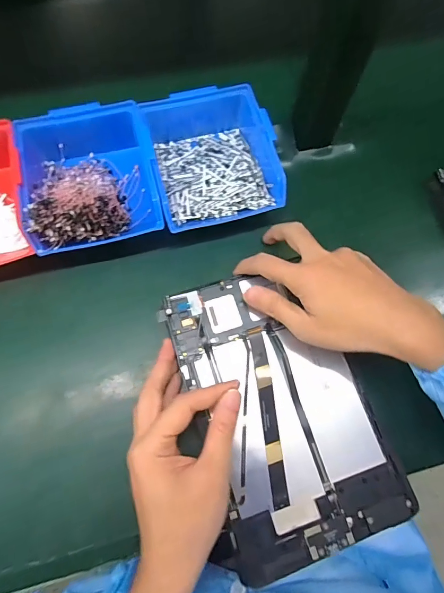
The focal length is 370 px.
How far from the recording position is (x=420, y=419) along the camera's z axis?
0.331 metres

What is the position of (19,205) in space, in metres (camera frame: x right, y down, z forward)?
(-0.182, -0.082, 0.333)

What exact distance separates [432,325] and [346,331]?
6.2cm

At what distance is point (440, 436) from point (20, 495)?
0.370 metres

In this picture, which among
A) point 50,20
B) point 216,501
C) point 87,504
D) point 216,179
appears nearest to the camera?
point 216,501

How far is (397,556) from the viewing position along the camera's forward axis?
440mm

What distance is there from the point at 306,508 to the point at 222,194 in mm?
302

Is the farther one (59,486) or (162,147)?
(162,147)

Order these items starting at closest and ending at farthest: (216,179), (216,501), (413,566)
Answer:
(216,501), (216,179), (413,566)

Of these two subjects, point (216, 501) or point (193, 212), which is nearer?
point (216, 501)

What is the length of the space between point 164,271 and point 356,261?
0.727ft

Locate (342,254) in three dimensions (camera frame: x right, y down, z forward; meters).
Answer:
(0.108, -0.038, 0.325)

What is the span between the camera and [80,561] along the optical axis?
317 millimetres

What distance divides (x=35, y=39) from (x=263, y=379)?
1399mm

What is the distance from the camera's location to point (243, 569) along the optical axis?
11.69 inches

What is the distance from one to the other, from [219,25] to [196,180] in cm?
86.4

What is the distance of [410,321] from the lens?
0.274 m

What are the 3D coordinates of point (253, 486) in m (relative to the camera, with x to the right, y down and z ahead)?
(0.027, 0.156, 0.316)

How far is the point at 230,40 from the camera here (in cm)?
101.3

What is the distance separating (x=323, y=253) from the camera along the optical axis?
32.7 centimetres

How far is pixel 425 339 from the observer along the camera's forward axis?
0.894 feet

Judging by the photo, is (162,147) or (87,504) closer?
(87,504)

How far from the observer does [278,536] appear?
0.303m
